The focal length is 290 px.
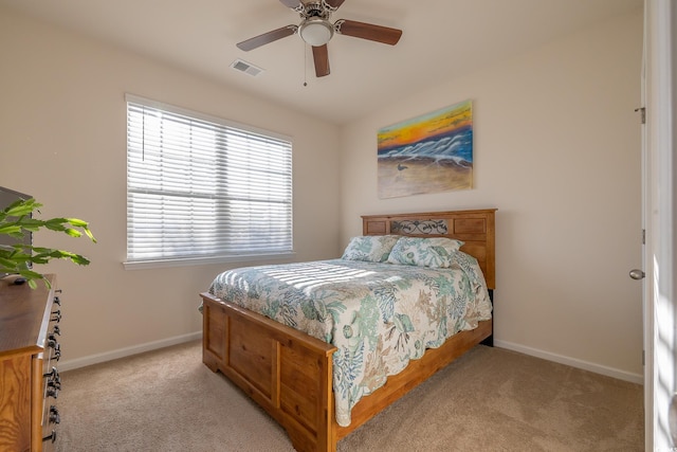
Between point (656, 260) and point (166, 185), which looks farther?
point (166, 185)

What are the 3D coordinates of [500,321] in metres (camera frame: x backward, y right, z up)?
(-2.78, 1.57, -0.92)

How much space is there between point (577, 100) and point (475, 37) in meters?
0.98

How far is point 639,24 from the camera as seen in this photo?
2.12 meters

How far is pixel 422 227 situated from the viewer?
3.34 metres

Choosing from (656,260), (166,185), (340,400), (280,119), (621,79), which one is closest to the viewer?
(656,260)

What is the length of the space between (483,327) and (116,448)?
2787 mm

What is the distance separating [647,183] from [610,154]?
1.21m

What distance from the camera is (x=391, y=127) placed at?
11.9 feet

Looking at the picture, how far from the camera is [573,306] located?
7.83ft

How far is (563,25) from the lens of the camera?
2.31m

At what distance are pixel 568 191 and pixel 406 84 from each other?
189 cm

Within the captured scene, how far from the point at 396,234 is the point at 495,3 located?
7.46ft

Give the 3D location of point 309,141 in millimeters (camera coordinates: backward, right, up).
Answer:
(-3986, -403, 1174)

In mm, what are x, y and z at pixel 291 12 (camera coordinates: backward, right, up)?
(-2180, -357, 1620)

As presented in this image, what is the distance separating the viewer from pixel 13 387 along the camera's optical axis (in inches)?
25.5

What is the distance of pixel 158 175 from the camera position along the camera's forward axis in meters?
2.76

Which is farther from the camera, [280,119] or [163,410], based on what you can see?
[280,119]

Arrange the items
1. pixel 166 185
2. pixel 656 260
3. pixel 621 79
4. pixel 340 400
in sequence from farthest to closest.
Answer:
pixel 166 185 → pixel 621 79 → pixel 340 400 → pixel 656 260

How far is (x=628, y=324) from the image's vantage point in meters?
2.15

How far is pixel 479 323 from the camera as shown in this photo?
2.63m

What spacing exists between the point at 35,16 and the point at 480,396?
4.27 meters

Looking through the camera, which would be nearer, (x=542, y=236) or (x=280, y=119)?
(x=542, y=236)
